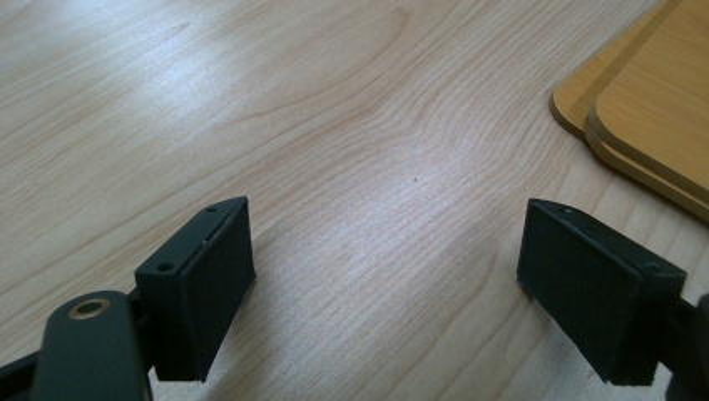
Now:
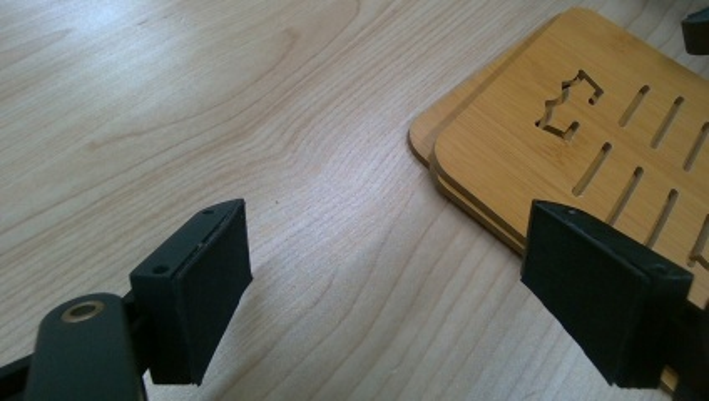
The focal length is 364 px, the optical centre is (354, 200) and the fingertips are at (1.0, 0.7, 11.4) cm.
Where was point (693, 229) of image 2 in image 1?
out of view
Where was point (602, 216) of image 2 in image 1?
out of view
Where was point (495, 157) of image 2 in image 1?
[672, 119]
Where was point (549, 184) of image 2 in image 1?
out of view
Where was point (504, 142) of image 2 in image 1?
[679, 102]
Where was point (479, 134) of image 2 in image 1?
[644, 95]
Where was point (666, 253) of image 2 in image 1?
out of view
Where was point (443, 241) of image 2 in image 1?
[617, 219]
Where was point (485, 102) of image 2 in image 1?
[646, 61]
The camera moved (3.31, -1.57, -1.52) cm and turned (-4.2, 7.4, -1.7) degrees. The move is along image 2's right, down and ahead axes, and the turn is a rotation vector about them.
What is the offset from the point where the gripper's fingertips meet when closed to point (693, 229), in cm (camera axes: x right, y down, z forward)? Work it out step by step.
Match in image 1: out of view, so can't triangulate
Depth by eye ≈ 14.3 cm
Right of the camera = (x - centre x) * depth / focal length = (693 - 354) * 14.3 / 364 = 13.3 cm
Down from the camera = (y - centre y) * depth / focal length = (229 - 200) * 14.3 / 364 = 1.1 cm
From the fingertips = (right, down, depth) - fingertips = (13.3, 1.1, 14.3) - (1.0, 0.7, 11.4) = (12.3, 0.4, 2.9) cm
Between the fingers? no
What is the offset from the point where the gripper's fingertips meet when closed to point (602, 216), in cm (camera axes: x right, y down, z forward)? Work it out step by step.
Match in image 1: out of view, so can't triangulate
Depth by eye ≈ 13.9 cm
Right of the camera = (x - centre x) * depth / focal length = (602 - 354) * 13.9 / 364 = 9.5 cm
Down from the camera = (y - centre y) * depth / focal length = (216 - 200) * 13.9 / 364 = 0.6 cm
From the fingertips = (right, down, depth) - fingertips = (9.5, 0.6, 13.9) - (1.0, 0.7, 11.4) = (8.5, -0.1, 2.5) cm
Between the fingers? no
